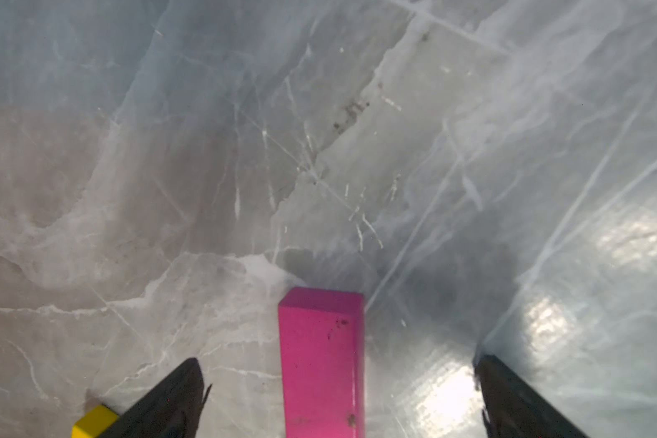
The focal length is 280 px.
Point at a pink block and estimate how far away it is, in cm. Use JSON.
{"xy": [321, 318], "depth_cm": 9.6}
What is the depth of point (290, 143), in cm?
10.2
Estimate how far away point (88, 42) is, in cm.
11.7
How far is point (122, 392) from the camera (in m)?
0.150
